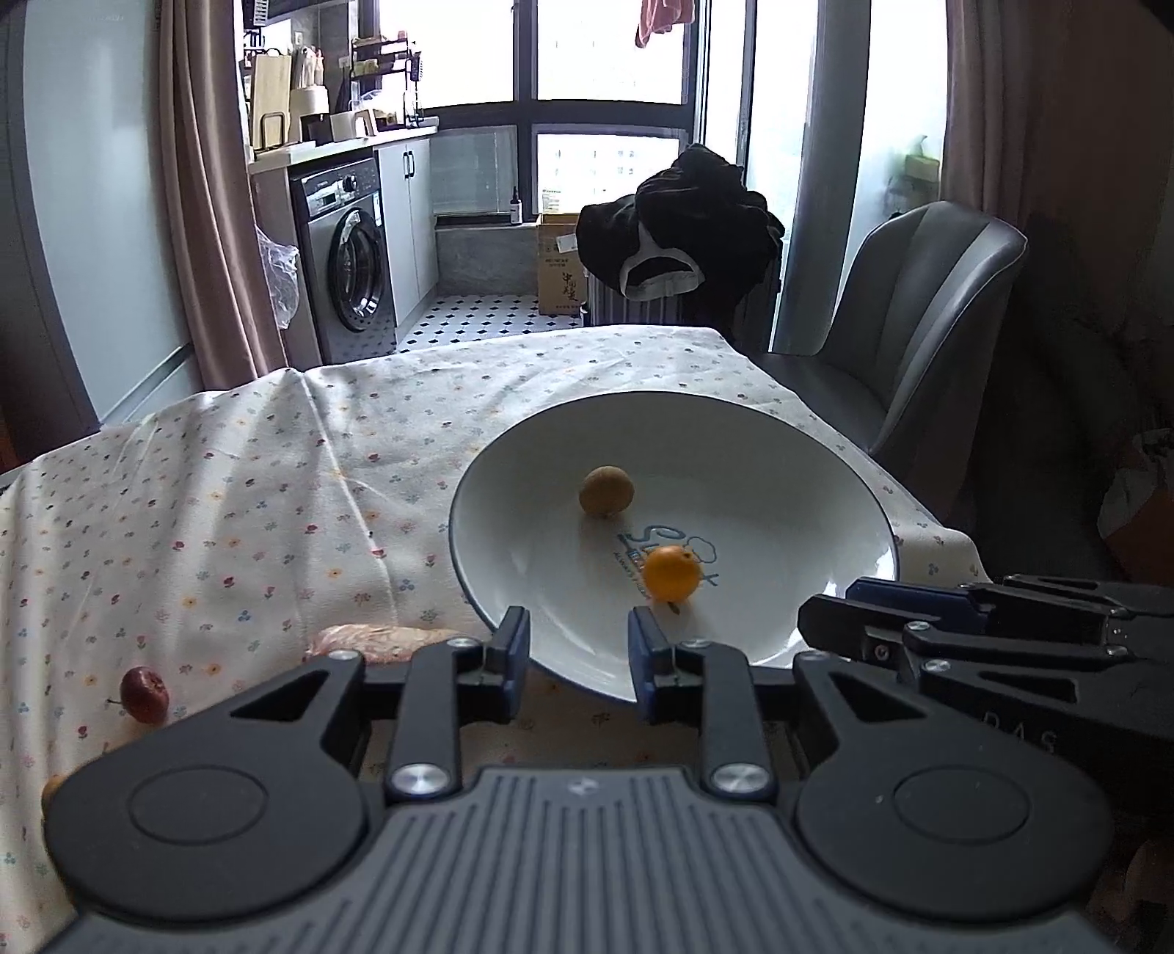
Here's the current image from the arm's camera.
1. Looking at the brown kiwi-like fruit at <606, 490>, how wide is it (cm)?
approx. 2.8 cm
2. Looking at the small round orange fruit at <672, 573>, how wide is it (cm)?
approx. 2.7 cm
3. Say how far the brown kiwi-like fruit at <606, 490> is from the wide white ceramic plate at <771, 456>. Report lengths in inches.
approx. 3.8 in
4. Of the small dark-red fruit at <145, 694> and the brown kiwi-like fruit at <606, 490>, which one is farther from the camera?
the brown kiwi-like fruit
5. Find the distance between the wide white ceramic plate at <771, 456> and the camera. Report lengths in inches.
approx. 11.5 in
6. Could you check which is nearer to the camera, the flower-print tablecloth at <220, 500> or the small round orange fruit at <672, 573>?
the small round orange fruit
